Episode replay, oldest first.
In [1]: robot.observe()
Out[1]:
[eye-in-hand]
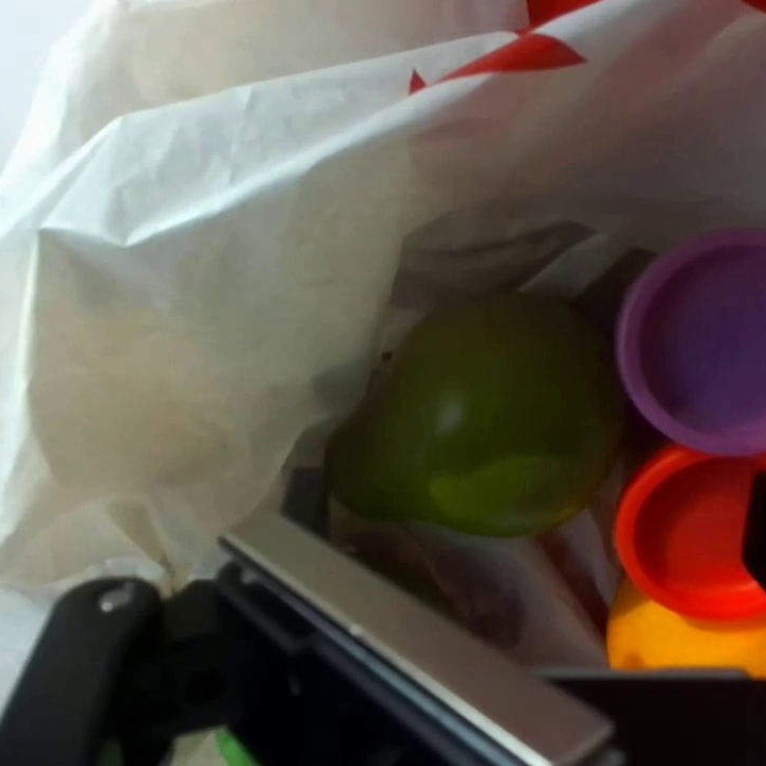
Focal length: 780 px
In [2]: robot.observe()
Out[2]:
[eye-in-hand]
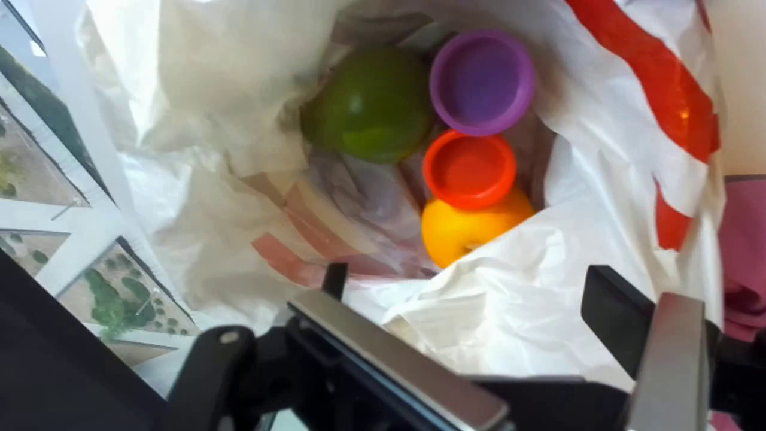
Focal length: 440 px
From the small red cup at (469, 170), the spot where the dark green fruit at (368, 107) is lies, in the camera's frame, 5.7 centimeters to the left, 3.0 centimeters up and 2.6 centimeters back.
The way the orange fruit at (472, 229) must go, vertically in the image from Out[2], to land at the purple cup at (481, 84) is up.
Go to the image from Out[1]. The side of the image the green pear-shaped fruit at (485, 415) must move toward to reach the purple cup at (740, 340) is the right.
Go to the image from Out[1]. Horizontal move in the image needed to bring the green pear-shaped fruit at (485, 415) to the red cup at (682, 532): right.
